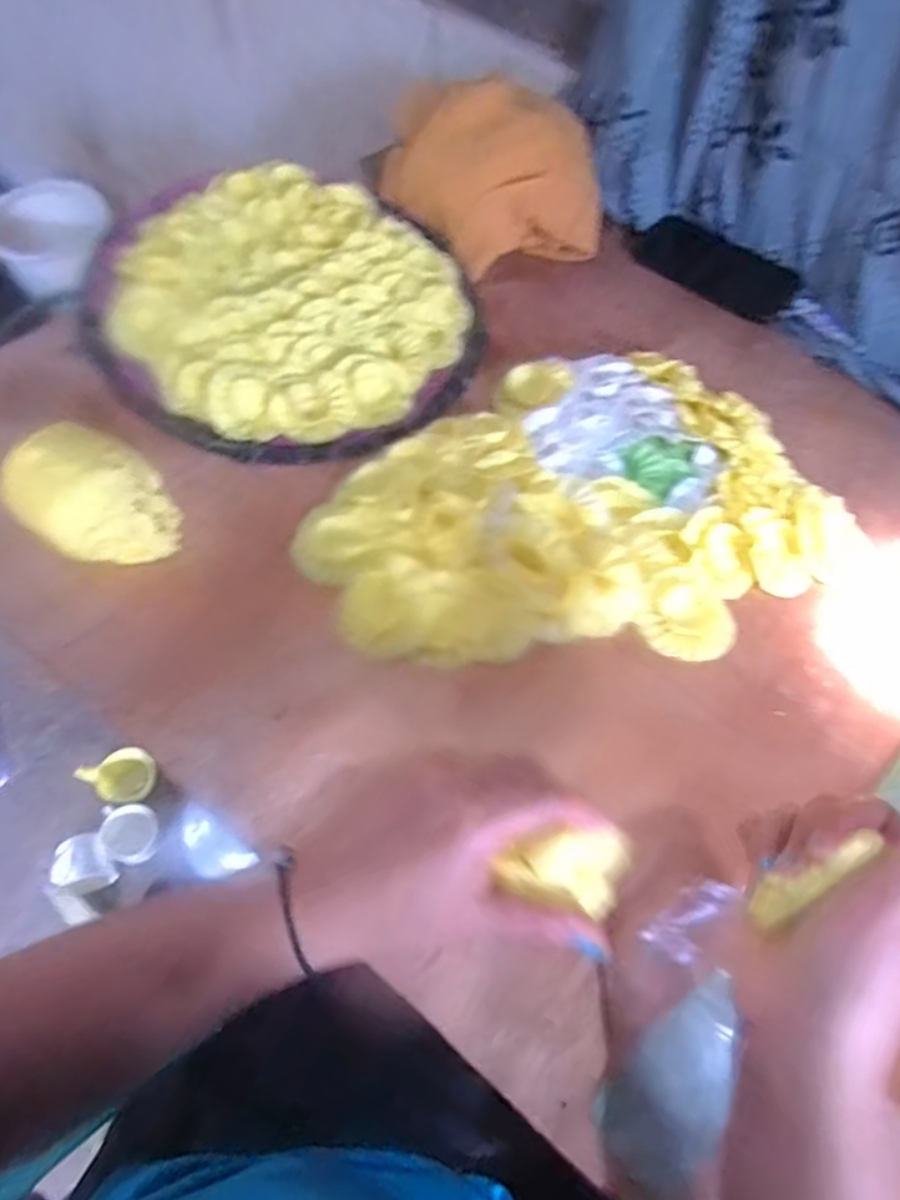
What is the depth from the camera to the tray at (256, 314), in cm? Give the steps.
Edge pixels: (77, 317), (482, 317)
Real size across the line of sight: about 37.3 cm
Apparent size = 482 - 77 = 405 px
Focal length: about 690 px
Distance from the camera = focal length * real size / apparent size = 690 * 37.3 / 405 = 63.5 cm
